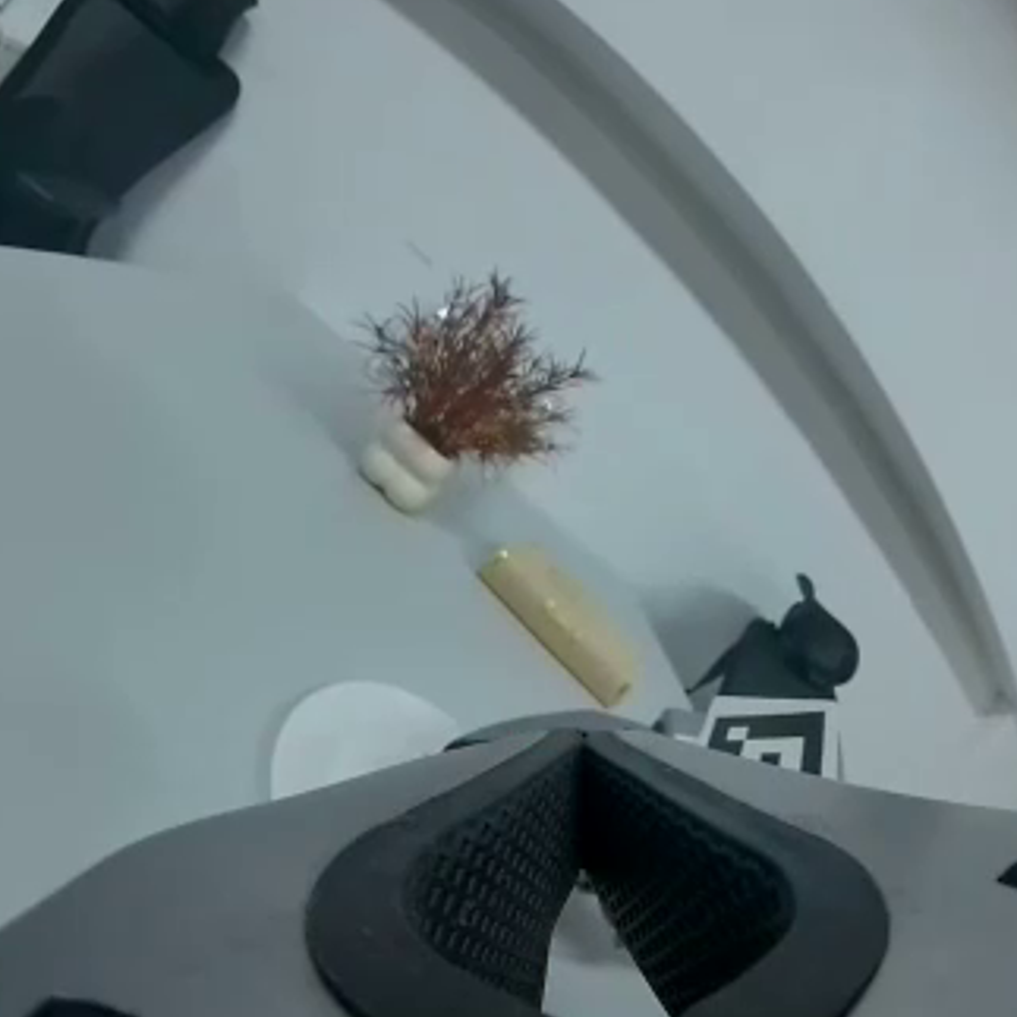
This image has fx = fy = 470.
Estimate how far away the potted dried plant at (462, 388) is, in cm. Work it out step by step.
Physical span ≈ 18.4 cm
Endpoints: (429, 310), (496, 466)
Span in the image = sqrt((496 - 429)^2 + (466 - 310)^2) = 170 px
Depth = focal length * physical span / span in the image = 470 * 18.4 / 170 = 50.9 cm
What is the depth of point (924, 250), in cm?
82.0
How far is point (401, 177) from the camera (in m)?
0.797
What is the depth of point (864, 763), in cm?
149.5
